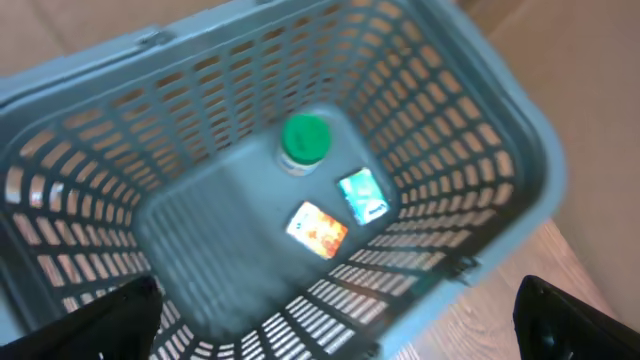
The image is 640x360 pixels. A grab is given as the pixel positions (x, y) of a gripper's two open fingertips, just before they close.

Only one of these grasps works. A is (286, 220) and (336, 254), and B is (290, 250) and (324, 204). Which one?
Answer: B

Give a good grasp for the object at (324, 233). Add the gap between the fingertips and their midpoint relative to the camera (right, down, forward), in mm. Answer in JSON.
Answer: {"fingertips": [[301, 252], [328, 211]], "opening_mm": 74, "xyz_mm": [-9, 75, 477]}

